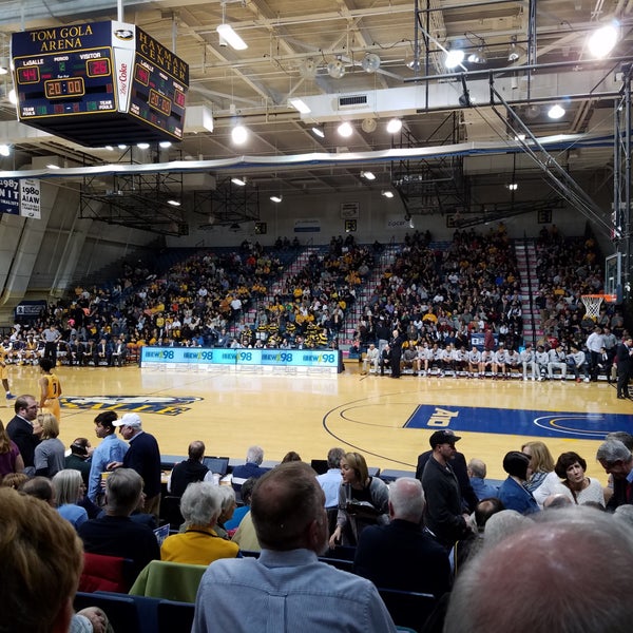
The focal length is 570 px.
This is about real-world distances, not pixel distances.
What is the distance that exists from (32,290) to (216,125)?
572 inches

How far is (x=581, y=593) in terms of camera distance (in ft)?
2.06

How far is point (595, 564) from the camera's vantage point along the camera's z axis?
2.14 feet

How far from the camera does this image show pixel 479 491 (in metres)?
5.23

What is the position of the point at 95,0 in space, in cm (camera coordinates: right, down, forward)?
(-364, -520, 930)

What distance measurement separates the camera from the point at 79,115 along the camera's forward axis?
7133 millimetres

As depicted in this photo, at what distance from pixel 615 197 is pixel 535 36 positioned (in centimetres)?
330

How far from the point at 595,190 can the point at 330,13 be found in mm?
17999

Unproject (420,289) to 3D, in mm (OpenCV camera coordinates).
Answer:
(4333, -1122, 23578)

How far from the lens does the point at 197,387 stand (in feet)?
50.9

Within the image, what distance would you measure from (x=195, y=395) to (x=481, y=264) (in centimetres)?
1490

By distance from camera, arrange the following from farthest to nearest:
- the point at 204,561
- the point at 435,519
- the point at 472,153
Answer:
the point at 472,153 → the point at 435,519 → the point at 204,561

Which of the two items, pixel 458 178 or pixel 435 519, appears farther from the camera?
pixel 458 178

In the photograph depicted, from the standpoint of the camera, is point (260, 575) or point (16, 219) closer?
point (260, 575)

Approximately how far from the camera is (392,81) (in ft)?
46.7

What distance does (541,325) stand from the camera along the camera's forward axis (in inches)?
817

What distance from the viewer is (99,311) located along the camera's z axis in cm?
2556

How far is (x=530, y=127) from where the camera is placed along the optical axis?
1453 centimetres

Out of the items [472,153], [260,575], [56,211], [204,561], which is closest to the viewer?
[260,575]

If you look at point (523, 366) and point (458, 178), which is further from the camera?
point (458, 178)

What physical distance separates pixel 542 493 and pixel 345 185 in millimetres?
25805

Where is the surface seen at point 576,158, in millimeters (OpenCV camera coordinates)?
(8421, -5108, 18312)

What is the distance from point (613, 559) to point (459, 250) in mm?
26108
